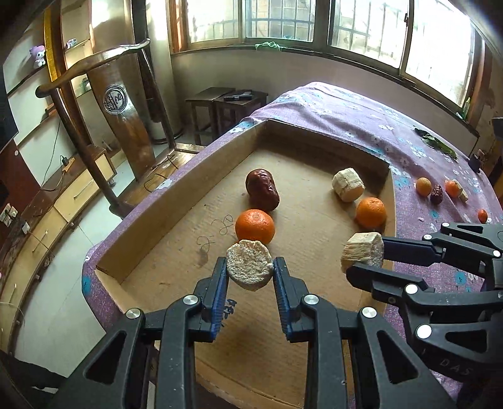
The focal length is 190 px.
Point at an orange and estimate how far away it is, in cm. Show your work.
Position in the image: (255, 226)
Edges: (235, 222), (274, 229)
Apparent span = √((274 − 235)² + (229 − 222)²) = 40 px
True span ≈ 3.4 cm
Depth = focal length × true span ÷ apparent span = 190 × 3.4 ÷ 40 = 16.1 cm
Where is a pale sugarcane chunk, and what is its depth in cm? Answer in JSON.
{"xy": [249, 263], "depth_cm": 11.1}
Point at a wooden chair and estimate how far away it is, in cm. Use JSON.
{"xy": [104, 104], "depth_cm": 40.3}
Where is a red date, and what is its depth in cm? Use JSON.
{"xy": [262, 189], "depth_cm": 18.9}
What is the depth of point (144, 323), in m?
0.062
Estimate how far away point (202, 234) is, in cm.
18.2
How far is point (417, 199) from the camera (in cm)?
23.0
